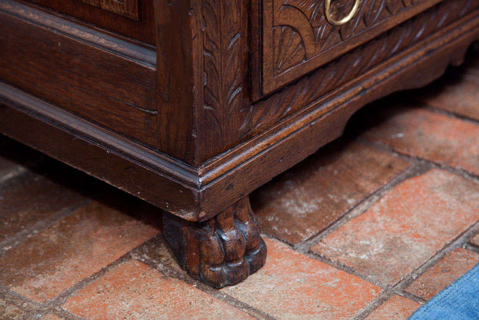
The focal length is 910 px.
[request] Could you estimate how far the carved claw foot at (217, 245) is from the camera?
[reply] Close to 91.3 centimeters.
